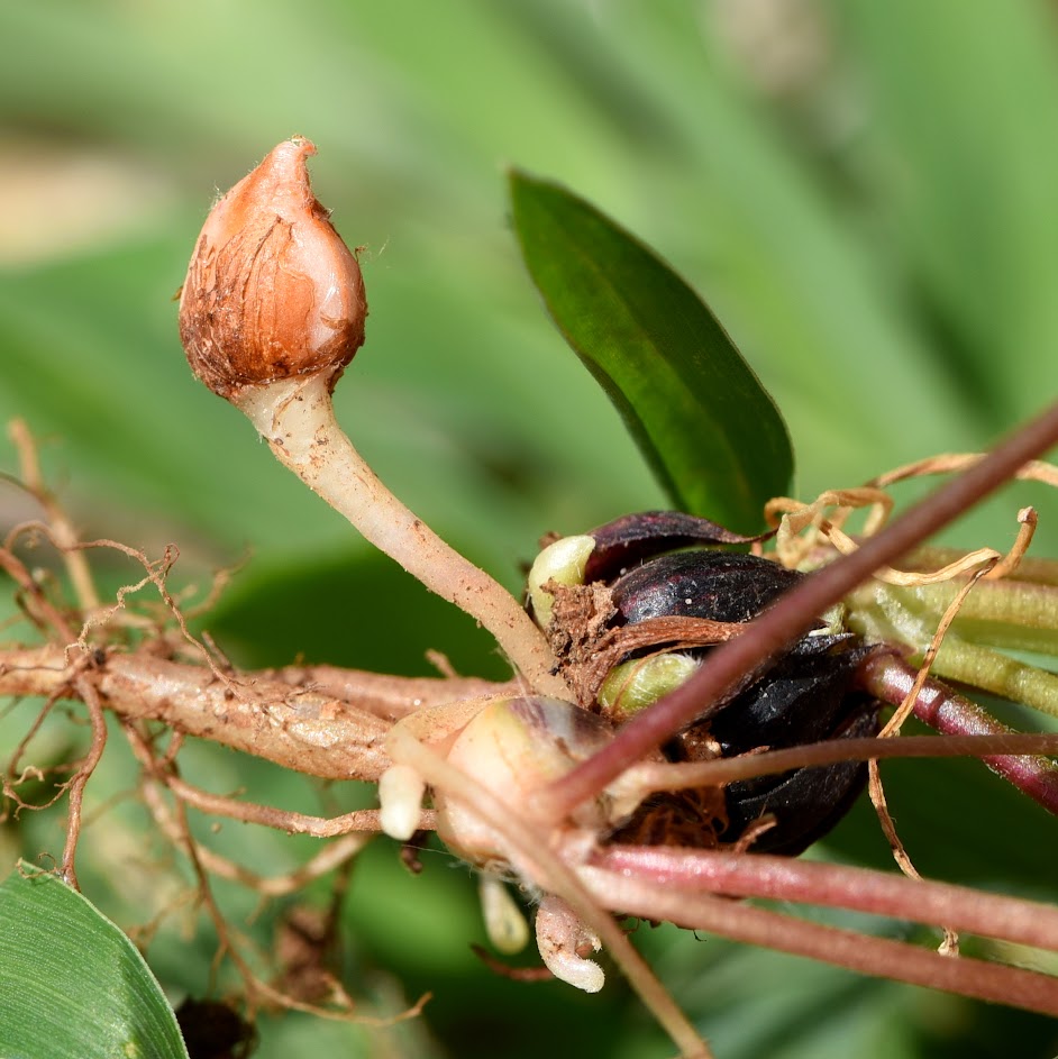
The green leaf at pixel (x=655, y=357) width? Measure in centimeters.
About 0.8 centimeters
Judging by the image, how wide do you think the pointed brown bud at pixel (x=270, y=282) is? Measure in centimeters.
About 0.9 centimeters
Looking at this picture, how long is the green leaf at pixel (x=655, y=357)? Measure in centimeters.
About 2.6 centimeters
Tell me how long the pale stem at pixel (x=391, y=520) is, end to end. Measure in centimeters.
About 2.4 centimeters
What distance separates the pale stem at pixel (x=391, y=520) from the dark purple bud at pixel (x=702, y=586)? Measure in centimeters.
About 1.7 centimeters
